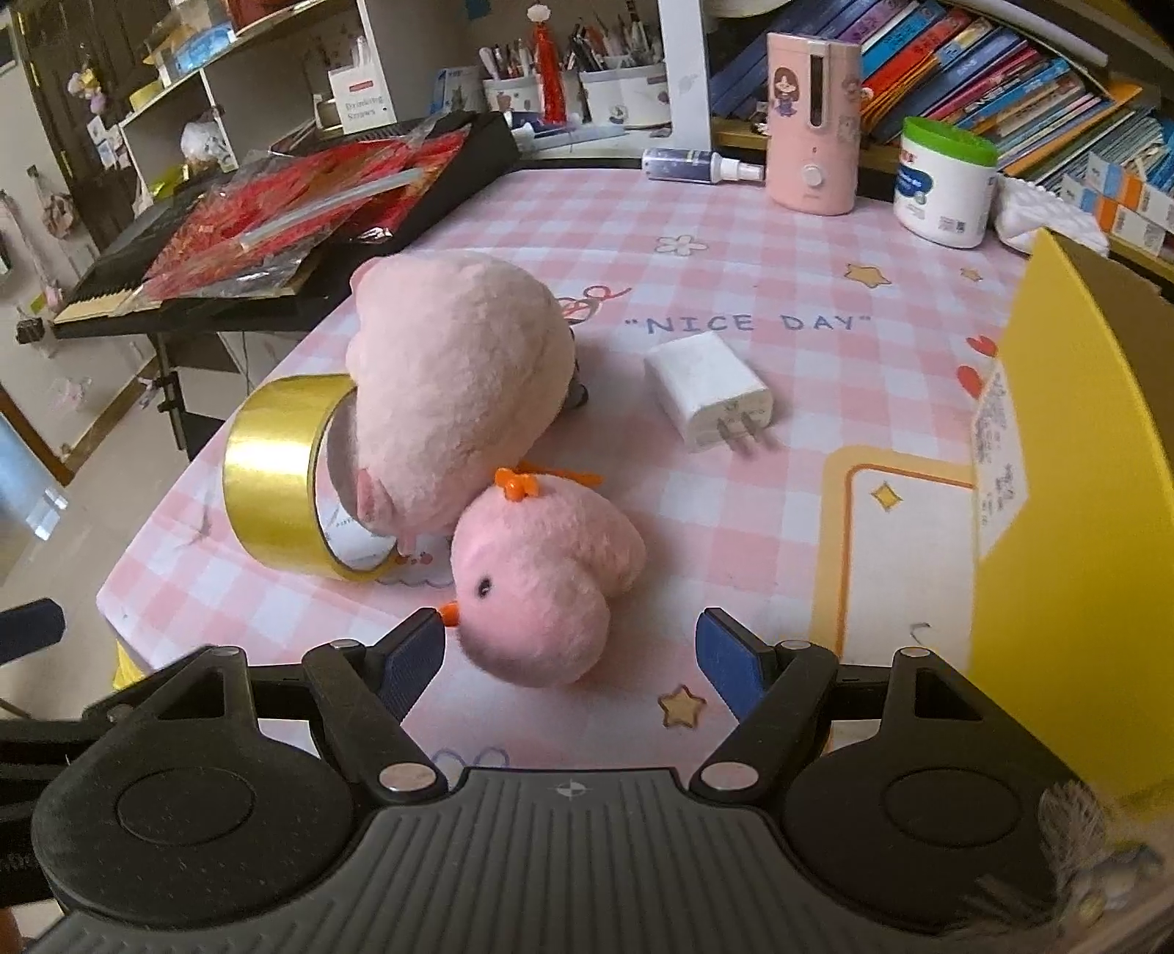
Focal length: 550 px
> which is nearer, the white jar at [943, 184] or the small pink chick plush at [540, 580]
The small pink chick plush is nearer.
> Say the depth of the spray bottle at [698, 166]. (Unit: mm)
It's about 460 mm away.
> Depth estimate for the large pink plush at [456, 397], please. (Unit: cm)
About 17.0 cm.
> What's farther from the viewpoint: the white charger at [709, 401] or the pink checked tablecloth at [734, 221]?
The pink checked tablecloth is further.
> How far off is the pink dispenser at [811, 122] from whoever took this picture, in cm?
Roughly 34.5 cm.
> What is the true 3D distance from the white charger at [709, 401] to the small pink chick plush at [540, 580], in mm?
~124 mm
